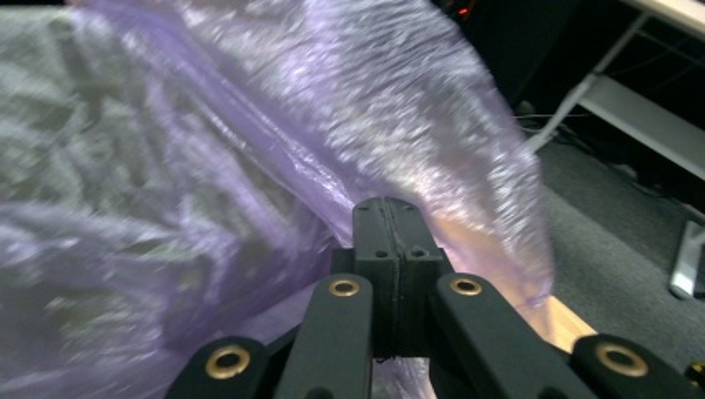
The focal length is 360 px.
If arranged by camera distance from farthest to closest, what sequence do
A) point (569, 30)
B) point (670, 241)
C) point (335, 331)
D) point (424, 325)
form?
point (670, 241) → point (569, 30) → point (424, 325) → point (335, 331)

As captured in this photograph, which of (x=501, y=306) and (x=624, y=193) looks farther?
(x=624, y=193)

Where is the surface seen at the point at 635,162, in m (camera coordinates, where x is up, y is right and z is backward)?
(0.184, 1.360, -1.707)

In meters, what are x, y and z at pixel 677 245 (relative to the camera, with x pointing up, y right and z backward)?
(-0.185, 1.359, -1.490)

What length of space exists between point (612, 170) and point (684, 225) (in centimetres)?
36.0

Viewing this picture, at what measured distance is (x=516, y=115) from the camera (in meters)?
1.774

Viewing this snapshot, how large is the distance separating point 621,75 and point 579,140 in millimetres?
343

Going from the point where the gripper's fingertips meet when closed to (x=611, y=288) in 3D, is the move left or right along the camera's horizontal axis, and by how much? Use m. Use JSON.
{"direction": "right", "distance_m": 0.912}

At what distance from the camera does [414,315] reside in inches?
3.21

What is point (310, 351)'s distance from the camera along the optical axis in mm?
55

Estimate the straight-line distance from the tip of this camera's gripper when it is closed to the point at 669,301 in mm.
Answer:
1667

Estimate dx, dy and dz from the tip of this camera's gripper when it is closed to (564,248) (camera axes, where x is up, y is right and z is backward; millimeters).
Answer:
(-171, 788, -1227)

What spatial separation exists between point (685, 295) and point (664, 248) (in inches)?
9.21

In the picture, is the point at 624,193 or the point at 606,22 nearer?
the point at 606,22

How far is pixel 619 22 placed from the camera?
1.344 m

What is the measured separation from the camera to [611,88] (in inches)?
58.63

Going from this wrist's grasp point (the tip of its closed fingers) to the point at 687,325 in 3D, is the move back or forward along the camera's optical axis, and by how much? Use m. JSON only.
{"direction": "forward", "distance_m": 1.124}

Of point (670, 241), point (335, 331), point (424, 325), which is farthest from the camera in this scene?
point (670, 241)

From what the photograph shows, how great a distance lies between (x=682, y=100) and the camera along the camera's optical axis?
143.9cm

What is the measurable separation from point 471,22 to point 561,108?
623mm

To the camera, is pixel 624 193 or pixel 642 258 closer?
pixel 642 258

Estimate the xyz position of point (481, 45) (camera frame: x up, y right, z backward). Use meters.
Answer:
(0.750, 0.631, -1.737)

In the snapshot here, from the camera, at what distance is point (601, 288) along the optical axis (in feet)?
4.123

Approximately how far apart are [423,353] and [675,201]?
2.176 meters

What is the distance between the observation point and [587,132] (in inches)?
69.43

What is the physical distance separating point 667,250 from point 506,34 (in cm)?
111.5

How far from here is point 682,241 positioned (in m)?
1.477
